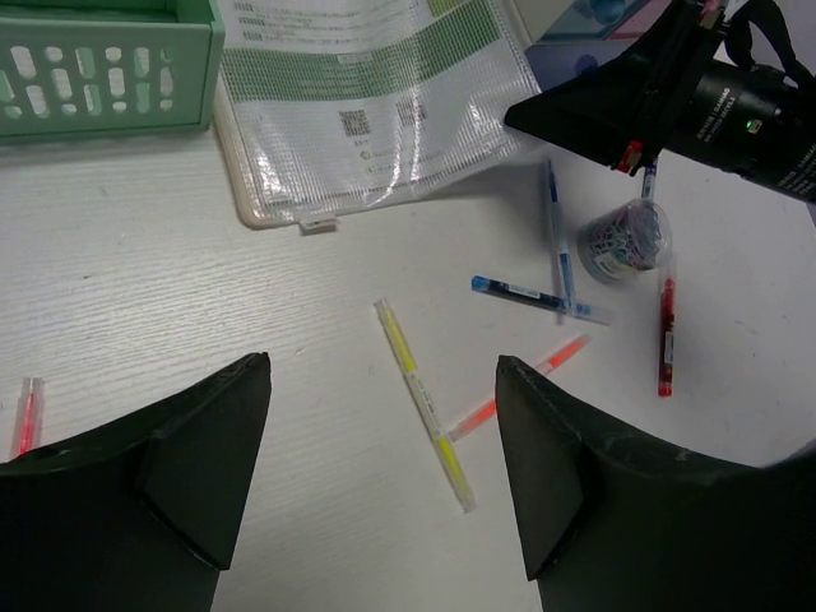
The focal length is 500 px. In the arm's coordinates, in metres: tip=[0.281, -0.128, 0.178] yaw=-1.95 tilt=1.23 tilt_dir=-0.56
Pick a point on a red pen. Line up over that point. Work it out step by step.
Red pen: pixel (667, 335)
Where the gripper would land: (263, 416)
Gap right in the picture ≈ 0.352 m
Gap up in the picture ≈ 0.086 m
Picture right, in the arm's axes = (cos(yaw), sin(yaw)) = (cos(-1.95), sin(-1.95)) = (-0.370, -0.929)
Picture up, in the arm's axes = (-sin(yaw), cos(yaw)) = (0.929, -0.370)
Move = gap right × picture right + gap up × picture up = 0.352 × (-0.370, -0.929) + 0.086 × (0.929, -0.370) = (-0.050, -0.359) m
Goal = tip + move = (0.281, -0.128) + (-0.050, -0.359) = (0.231, -0.487) m
Distance to move = √((-0.050)² + (-0.359)²) = 0.362 m
Lined up before moving (within 0.02 m)? 0.362 ≥ 0.02, so no
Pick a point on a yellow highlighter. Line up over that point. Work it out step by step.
Yellow highlighter: pixel (421, 402)
Where the gripper would land: (263, 416)
Gap right in the picture ≈ 0.102 m
Gap up in the picture ≈ 0.014 m
Picture right, in the arm's axes = (cos(yaw), sin(yaw)) = (cos(-1.95), sin(-1.95)) = (-0.370, -0.929)
Picture up, in the arm's axes = (-sin(yaw), cos(yaw)) = (0.929, -0.370)
Move = gap right × picture right + gap up × picture up = 0.102 × (-0.370, -0.929) + 0.014 × (0.929, -0.370) = (-0.025, -0.100) m
Goal = tip + move = (0.281, -0.128) + (-0.025, -0.100) = (0.256, -0.228) m
Distance to move = √((-0.025)² + (-0.100)²) = 0.103 m
Lined up before moving (within 0.02 m)? 0.103 ≥ 0.02, so no
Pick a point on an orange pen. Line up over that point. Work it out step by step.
Orange pen: pixel (480, 416)
Where the gripper would land: (263, 416)
Gap right in the picture ≈ 0.151 m
Gap up in the picture ≈ 0.006 m
Picture right, in the arm's axes = (cos(yaw), sin(yaw)) = (cos(-1.95), sin(-1.95)) = (-0.370, -0.929)
Picture up, in the arm's axes = (-sin(yaw), cos(yaw)) = (0.929, -0.370)
Move = gap right × picture right + gap up × picture up = 0.151 × (-0.370, -0.929) + 0.006 × (0.929, -0.370) = (-0.050, -0.142) m
Goal = tip + move = (0.281, -0.128) + (-0.050, -0.142) = (0.231, -0.270) m
Distance to move = √((-0.050)² + (-0.142)²) = 0.151 m
Lined up before moving (within 0.02 m)? 0.151 ≥ 0.02, so no
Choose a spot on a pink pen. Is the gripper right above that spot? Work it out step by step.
Pink pen: pixel (26, 416)
Where the gripper would land: (263, 416)
Gap right in the picture ≈ -0.117 m
Gap up in the picture ≈ -0.006 m
Picture right, in the arm's axes = (cos(yaw), sin(yaw)) = (cos(-1.95), sin(-1.95)) = (-0.370, -0.929)
Picture up, in the arm's axes = (-sin(yaw), cos(yaw)) = (0.929, -0.370)
Move = gap right × picture right + gap up × picture up = -0.117 × (-0.370, -0.929) + (-0.006) × (0.929, -0.370) = (0.038, 0.111) m
Goal = tip + move = (0.281, -0.128) + (0.038, 0.111) = (0.319, -0.017) m
Distance to move = √(0.038² + 0.111²) = 0.117 m
Lined up (within 0.02 m)? 0.117 ≥ 0.02, so no
